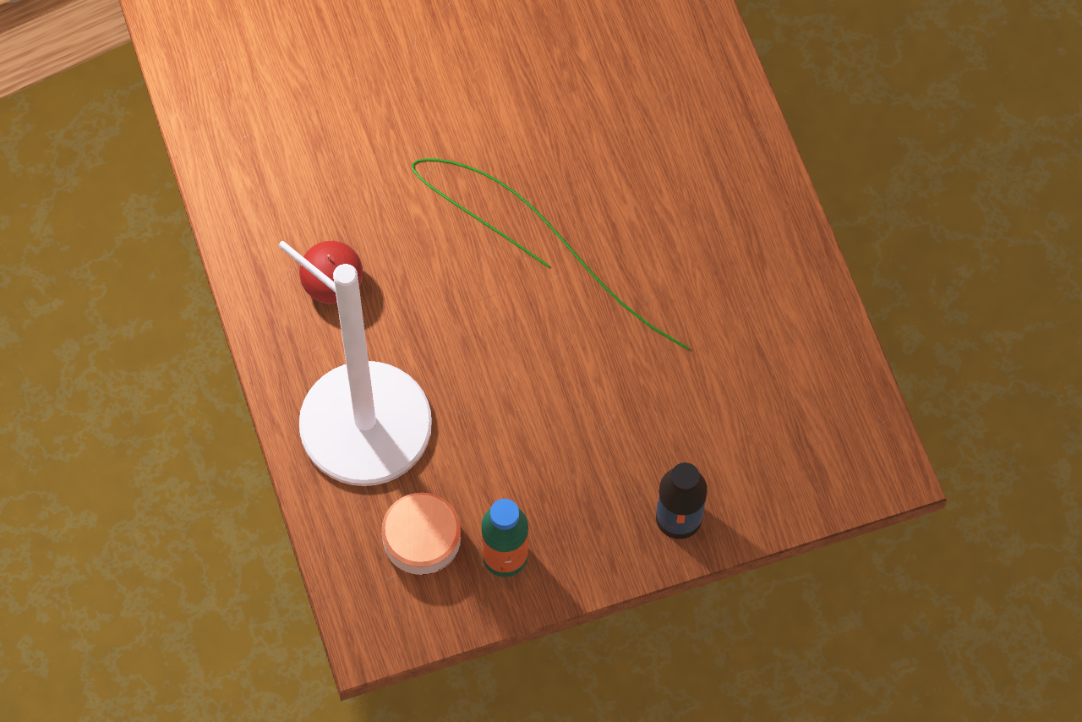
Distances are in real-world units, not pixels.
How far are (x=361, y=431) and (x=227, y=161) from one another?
38.1 cm

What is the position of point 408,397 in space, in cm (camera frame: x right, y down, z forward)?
(-14.7, 4.1, 299.5)

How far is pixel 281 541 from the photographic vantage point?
3651mm

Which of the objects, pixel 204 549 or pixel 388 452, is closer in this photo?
pixel 388 452

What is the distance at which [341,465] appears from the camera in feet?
9.719

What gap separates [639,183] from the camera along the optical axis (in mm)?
3121

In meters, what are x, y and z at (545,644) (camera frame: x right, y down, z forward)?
(0.006, 0.377, 3.595)

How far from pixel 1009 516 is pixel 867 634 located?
26.2 centimetres

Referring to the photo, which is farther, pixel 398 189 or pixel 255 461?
pixel 255 461

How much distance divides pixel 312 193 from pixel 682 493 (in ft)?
1.941

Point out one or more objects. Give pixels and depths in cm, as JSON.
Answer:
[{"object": "can", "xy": [421, 533], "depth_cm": 290.8}]

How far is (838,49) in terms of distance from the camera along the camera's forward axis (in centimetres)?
396.6

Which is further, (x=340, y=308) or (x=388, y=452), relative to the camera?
(x=388, y=452)

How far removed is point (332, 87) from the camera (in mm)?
3169

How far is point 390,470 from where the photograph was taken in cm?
296.0

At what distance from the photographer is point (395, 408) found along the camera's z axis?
299.0 centimetres

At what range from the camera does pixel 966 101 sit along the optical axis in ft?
12.900

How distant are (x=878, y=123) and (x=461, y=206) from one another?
101.2 cm
